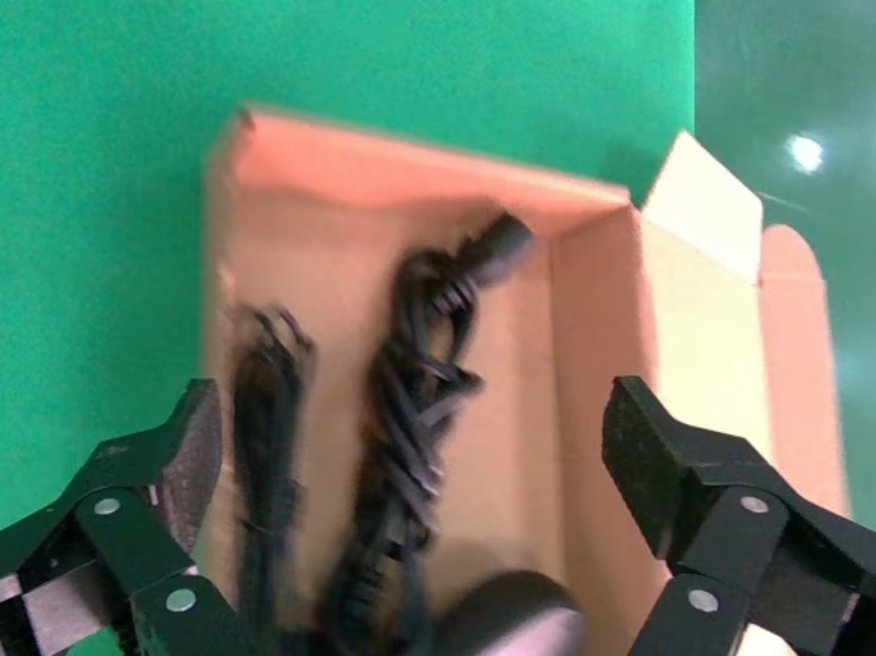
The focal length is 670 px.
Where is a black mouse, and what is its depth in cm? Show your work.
Pixel: (508, 626)
Edge pixels: (440, 618), (583, 631)
Size in the image = √((583 - 440)² + (631 - 618)²) = 144 px
True size ≈ 6.3 cm
Depth = focal length · true size / size in the image = 670 · 6.3 / 144 = 29.3 cm
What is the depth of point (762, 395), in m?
0.400
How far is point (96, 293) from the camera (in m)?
0.234
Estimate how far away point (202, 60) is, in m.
0.262
